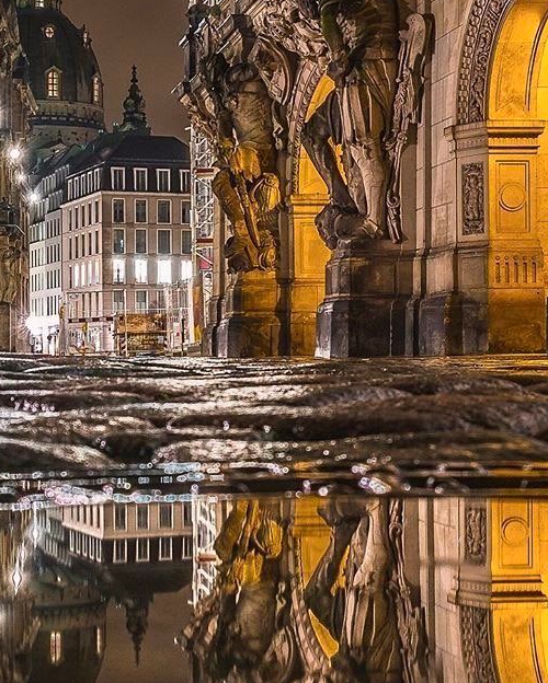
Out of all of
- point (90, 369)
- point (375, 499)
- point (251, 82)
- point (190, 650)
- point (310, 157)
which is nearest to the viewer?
point (190, 650)

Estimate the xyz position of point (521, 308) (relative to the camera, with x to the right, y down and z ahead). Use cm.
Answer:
(308, -42, 1855)

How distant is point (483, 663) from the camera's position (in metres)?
2.51

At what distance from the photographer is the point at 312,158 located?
79.6ft

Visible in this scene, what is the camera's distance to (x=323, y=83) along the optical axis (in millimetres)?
26919

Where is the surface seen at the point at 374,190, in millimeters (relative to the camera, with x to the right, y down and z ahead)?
(1414, -2126, 20996)

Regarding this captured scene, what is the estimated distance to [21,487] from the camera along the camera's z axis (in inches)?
213

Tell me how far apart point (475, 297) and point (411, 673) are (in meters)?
16.5

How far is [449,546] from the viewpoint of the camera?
3.83 metres

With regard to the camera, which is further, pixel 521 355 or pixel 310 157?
pixel 310 157

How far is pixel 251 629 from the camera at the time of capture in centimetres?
282

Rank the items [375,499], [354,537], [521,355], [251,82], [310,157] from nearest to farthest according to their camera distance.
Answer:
[354,537] → [375,499] → [521,355] → [310,157] → [251,82]

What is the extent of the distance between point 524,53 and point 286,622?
16617 mm

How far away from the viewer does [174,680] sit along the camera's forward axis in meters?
2.35

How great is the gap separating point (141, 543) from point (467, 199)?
15.3 m

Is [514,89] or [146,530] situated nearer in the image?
[146,530]

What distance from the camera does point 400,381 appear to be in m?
8.91

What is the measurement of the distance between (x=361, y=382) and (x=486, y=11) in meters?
10.4

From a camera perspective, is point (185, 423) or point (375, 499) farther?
point (185, 423)

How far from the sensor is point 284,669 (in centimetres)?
246

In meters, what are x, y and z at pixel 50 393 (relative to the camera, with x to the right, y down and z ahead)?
(-1.36, 0.32, 8.98)

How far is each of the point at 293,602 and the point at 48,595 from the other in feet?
1.74

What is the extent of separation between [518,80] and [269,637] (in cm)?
1679
